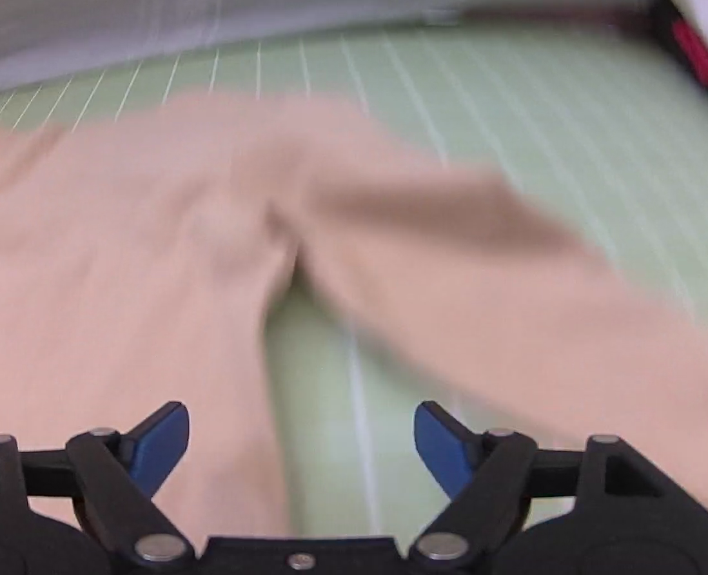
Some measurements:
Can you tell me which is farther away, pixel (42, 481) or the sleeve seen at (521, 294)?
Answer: The sleeve seen at (521, 294).
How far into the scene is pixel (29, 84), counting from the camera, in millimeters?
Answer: 380 millimeters.
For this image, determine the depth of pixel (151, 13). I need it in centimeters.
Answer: 36.5 centimeters.
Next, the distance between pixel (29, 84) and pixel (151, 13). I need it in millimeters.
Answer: 154 millimeters.
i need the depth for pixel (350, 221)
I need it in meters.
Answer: 0.226 meters.
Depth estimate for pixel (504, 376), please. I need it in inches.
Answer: 7.6 inches.
